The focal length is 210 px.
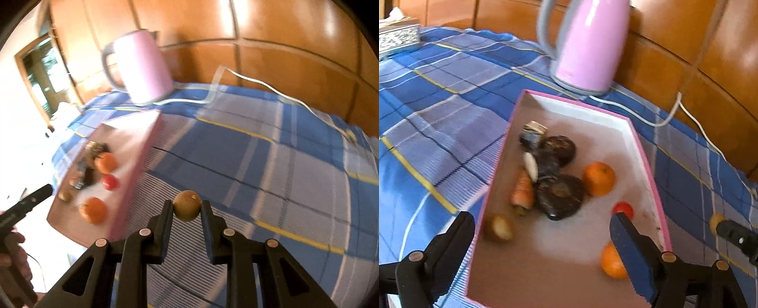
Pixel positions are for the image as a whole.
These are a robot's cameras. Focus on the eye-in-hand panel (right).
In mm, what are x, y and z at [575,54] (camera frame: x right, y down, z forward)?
(18, -195, 374)

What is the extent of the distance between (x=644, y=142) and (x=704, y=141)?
262 millimetres

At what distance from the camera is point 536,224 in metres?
0.189

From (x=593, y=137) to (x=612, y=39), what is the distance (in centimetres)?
21.0

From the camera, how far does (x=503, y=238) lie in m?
0.151

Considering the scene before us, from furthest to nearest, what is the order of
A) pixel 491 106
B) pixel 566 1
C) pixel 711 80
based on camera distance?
1. pixel 566 1
2. pixel 711 80
3. pixel 491 106

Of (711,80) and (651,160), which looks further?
(711,80)

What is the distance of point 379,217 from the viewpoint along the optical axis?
0.161m

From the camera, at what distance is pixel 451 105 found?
11.11 inches

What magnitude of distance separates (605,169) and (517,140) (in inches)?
4.55

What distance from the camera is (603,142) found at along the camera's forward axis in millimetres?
319

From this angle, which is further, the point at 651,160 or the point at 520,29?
the point at 520,29

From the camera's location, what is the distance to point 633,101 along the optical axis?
0.494 meters

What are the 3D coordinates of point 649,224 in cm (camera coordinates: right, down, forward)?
(9.8, 8.3, 22.5)

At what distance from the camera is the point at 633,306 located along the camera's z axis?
0.153 m

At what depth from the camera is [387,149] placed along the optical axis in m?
0.184

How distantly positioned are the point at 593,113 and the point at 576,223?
0.198 metres
